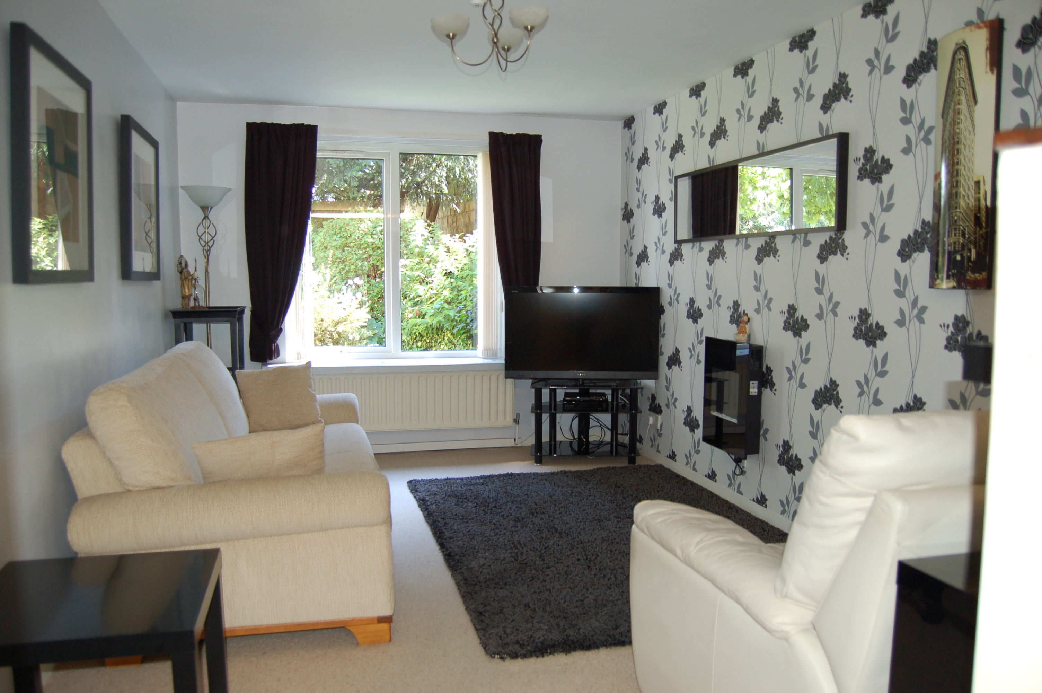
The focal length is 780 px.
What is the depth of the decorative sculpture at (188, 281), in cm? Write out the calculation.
Opposite edges: (181, 254), (188, 308)
True size ≈ 32.7 cm
Size in the image = √((188 − 181)² + (308 − 254)²) = 54 px
Distance = focal length × true size ÷ size in the image = 780 × 32.7 ÷ 54 = 472.3 cm
